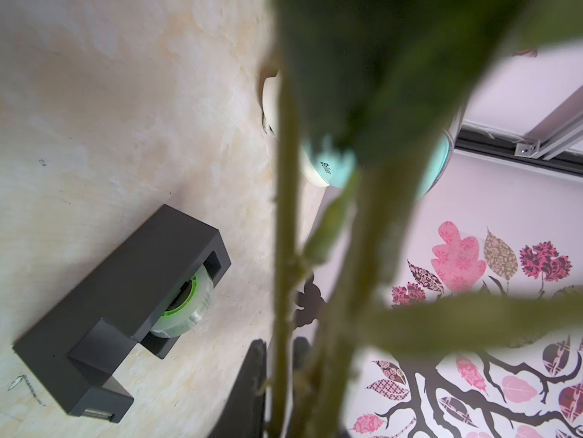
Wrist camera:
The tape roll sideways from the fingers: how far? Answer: 5.6 cm left.
